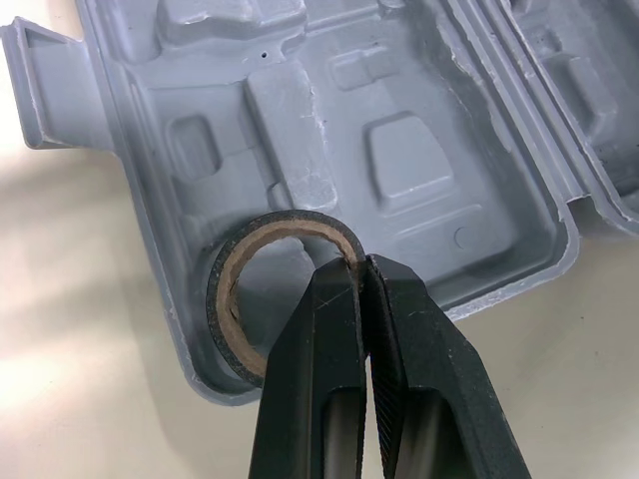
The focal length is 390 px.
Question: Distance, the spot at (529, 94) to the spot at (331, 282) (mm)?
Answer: Approximately 100 mm.

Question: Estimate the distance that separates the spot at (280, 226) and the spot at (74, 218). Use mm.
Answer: About 77 mm, straight-line.

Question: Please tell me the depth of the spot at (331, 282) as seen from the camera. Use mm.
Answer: Close to 81 mm.

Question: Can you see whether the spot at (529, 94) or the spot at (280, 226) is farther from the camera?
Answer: Farther: the spot at (529, 94)

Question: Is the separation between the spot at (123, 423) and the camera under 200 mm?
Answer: yes

